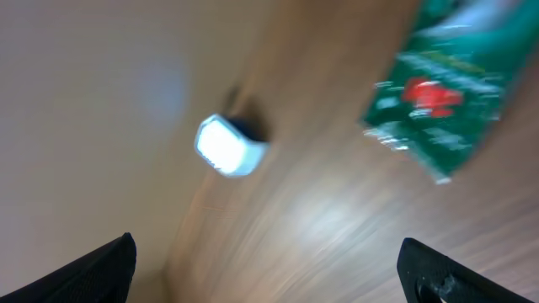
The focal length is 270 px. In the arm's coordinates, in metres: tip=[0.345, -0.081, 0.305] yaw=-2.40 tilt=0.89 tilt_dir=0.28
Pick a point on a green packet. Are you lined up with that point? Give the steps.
Green packet: pixel (439, 102)
Spot straight below the gripper: (475, 168)
Error right in the image ≈ -0.034 m
Error up in the image ≈ 0.075 m
Image right, in the arm's axes = (cos(yaw), sin(yaw)) = (cos(-2.40), sin(-2.40)) = (-0.737, -0.675)
Image up, in the arm's axes = (-sin(yaw), cos(yaw)) = (0.675, -0.737)
Move = error right · image right + error up · image up = -0.034 · (-0.737, -0.675) + 0.075 · (0.675, -0.737) = (0.076, -0.032) m
Goal = tip + move = (0.345, -0.081) + (0.076, -0.032) = (0.421, -0.113) m
Length of the move = √(0.076² + (-0.032)²) = 0.082 m
Lined up (within 0.02 m)? 0.082 ≥ 0.02, so no
